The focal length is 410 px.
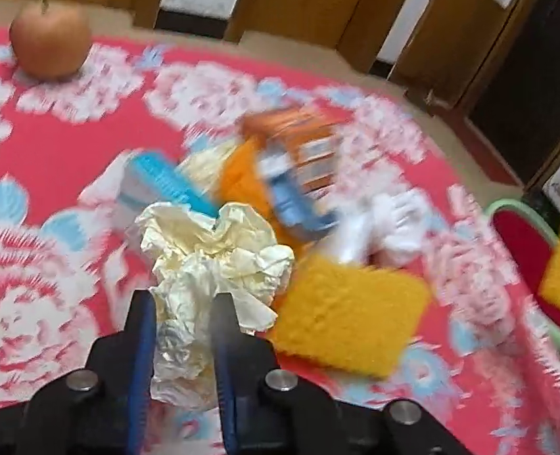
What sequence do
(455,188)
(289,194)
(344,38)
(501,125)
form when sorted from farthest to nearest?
(501,125) → (344,38) → (455,188) → (289,194)

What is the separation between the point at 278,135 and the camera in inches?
8.60

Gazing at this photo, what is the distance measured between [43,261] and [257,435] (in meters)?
0.162

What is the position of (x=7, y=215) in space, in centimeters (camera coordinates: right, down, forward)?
(-14.7, -0.5, 18.4)

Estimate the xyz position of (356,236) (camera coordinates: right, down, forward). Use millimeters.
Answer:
(47, 5, 245)

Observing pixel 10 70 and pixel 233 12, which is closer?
pixel 10 70

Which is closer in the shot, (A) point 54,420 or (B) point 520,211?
(A) point 54,420

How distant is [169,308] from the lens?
0.118m

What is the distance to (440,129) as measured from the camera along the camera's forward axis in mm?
2296

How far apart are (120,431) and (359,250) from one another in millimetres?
196

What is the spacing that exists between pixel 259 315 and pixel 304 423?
0.065m

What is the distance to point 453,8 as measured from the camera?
212.1cm

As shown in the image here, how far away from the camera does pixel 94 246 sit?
0.199 meters

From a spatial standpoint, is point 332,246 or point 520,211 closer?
point 332,246

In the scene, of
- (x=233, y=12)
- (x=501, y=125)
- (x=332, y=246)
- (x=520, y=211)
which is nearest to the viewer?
(x=332, y=246)

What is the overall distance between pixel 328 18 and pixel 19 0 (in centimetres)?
175.7

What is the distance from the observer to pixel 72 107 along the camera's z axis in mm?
265

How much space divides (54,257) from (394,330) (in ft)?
0.604

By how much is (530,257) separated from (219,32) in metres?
1.724

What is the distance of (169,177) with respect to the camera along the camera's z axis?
0.588ft

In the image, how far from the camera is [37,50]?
0.793 feet

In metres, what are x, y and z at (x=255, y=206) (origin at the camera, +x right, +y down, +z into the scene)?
(-0.012, -0.010, 0.191)

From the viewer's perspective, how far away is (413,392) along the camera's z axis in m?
0.228
